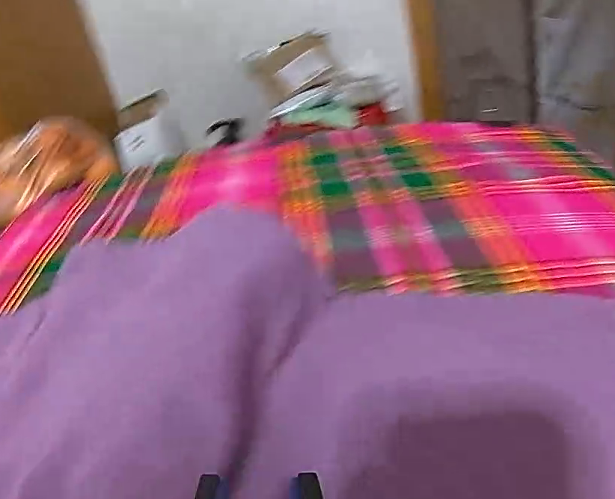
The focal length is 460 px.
the spot at column 317, row 126/the spot at column 239, row 389 farther from lens: spot at column 317, row 126
the spot at column 135, row 219 z-depth (inches): 17.6
the spot at column 80, row 411 camera distance (inches): 7.4
